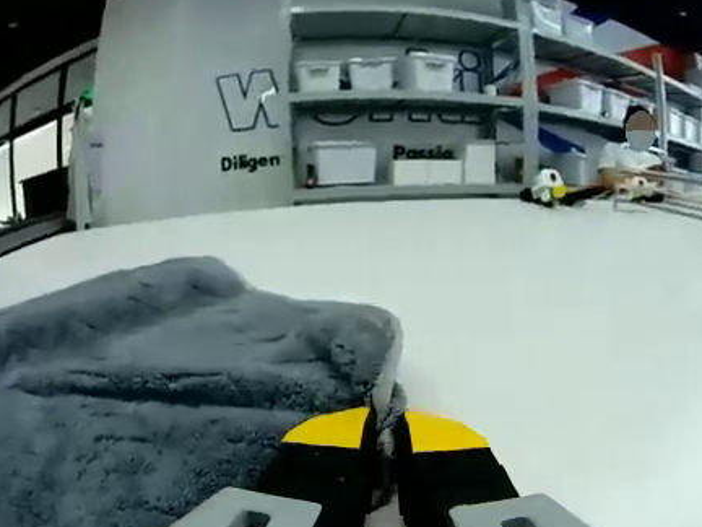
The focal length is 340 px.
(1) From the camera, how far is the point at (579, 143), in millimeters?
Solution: 2395 millimeters
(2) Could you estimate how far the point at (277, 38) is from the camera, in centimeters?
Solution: 214.9 centimeters
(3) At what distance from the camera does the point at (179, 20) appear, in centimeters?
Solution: 196.4 centimeters
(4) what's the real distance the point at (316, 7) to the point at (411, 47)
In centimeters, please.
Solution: 93.5 centimeters
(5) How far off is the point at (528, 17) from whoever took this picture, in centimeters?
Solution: 159.9 centimeters
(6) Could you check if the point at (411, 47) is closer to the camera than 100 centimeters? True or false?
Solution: false
